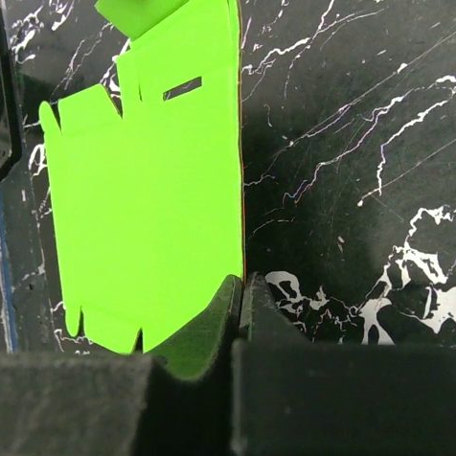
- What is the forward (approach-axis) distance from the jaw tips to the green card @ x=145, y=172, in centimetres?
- 7.3 cm.
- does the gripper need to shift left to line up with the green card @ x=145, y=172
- Yes.
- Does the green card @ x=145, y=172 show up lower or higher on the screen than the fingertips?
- Higher.
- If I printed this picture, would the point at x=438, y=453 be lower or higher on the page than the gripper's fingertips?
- Lower.
